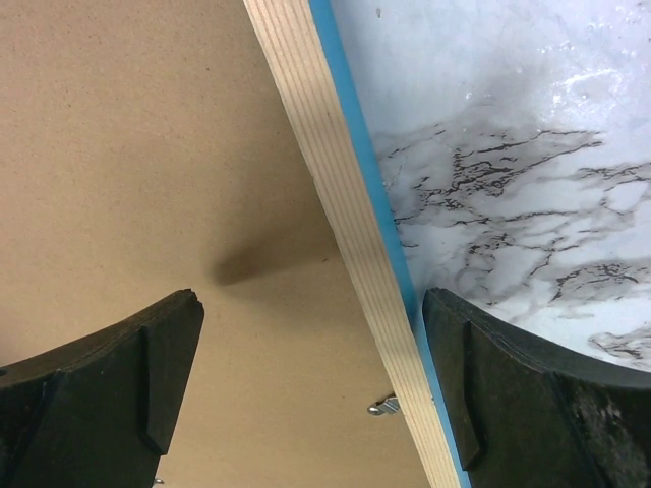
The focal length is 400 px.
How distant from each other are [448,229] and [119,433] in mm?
111

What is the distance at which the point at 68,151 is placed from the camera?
0.144 metres

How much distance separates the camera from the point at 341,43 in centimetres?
11.0

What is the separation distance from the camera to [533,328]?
0.153 meters

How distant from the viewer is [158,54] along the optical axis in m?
0.119

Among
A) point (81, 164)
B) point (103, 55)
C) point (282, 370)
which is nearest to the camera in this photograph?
point (103, 55)

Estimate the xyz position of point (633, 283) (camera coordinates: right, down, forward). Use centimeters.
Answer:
(10.3, 1.2, 13.3)

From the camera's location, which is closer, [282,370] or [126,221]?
[126,221]

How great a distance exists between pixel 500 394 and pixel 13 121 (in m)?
0.178

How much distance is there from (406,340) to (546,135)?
0.080 meters

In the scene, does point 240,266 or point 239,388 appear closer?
point 240,266

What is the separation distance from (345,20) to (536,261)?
9.9 cm

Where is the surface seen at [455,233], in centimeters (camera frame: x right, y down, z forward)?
(4.3, -0.4, 13.7)

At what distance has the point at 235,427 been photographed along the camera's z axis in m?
0.224

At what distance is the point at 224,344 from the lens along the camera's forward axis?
185 millimetres

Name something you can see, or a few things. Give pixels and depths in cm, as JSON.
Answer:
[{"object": "backing board", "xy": [132, 153], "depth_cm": 13.9}, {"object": "clip", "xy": [385, 406], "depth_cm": 18.5}]

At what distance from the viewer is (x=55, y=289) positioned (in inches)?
7.42

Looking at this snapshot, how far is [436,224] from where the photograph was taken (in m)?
0.136
